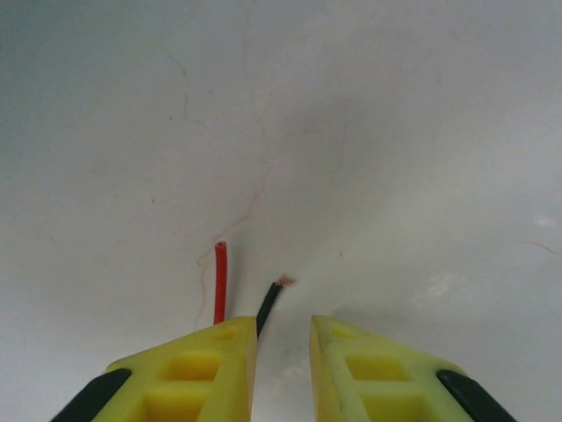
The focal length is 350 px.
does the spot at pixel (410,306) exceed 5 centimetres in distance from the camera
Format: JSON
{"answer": true}
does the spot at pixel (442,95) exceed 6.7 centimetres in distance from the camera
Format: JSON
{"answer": true}
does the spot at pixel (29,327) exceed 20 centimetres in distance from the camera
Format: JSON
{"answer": false}
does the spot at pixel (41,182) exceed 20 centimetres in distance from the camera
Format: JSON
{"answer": false}
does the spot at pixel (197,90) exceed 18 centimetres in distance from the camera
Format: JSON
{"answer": false}
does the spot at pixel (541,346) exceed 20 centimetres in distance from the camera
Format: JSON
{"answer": false}
